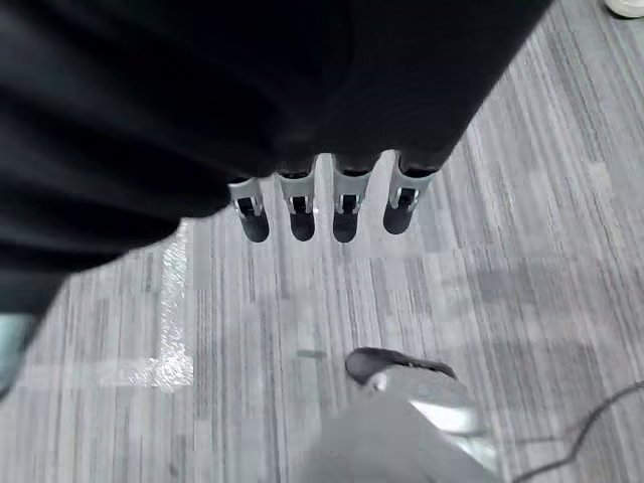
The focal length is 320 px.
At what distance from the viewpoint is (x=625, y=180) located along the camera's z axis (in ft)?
1.824

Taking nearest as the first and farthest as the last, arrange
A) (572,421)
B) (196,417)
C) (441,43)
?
1. (441,43)
2. (572,421)
3. (196,417)

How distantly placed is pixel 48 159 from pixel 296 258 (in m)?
0.580

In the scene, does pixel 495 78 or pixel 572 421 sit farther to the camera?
pixel 572 421

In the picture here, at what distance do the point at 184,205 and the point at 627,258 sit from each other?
29.35 inches

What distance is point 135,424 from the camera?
687 millimetres

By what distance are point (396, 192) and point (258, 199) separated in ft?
0.258

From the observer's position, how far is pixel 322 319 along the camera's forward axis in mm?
619

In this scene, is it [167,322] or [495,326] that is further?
[167,322]

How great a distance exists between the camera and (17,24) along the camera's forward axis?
0.200ft

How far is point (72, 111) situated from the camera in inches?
2.21

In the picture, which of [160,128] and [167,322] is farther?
[167,322]

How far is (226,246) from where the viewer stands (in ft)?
2.204

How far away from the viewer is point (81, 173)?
2.54 inches

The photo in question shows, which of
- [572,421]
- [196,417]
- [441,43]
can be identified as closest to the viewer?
[441,43]

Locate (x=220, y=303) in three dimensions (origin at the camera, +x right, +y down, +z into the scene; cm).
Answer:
(-17.9, 9.6, 66.5)

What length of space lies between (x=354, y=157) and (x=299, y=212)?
85 millimetres

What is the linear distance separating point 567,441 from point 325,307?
1.524ft

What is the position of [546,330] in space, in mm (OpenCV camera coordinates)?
(423, 128, 558)

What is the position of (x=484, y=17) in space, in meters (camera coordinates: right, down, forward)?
(0.031, -0.041, 0.054)

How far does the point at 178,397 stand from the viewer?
0.670 m

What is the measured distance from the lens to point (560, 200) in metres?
0.589

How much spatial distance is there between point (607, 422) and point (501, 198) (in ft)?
1.368
